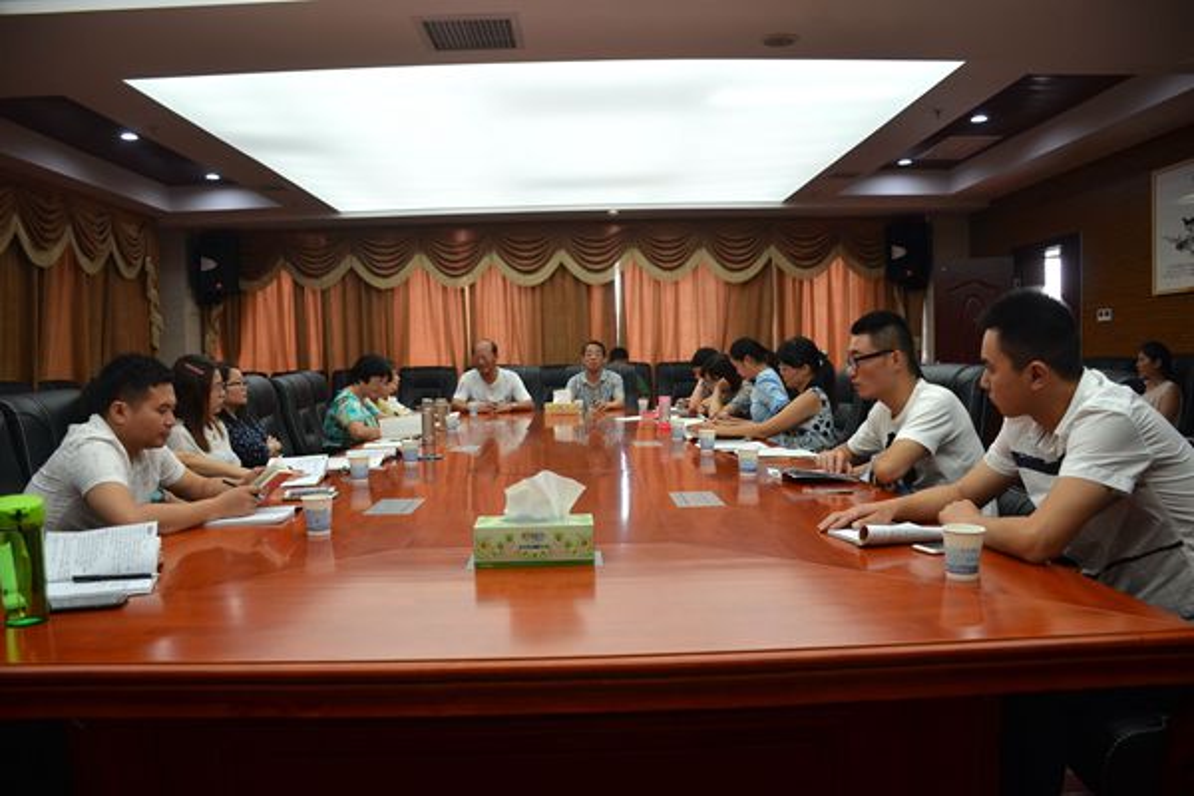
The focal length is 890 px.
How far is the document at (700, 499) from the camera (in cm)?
238.8
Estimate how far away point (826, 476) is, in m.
2.743
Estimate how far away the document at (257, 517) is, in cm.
227.1
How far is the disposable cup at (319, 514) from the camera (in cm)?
200.0
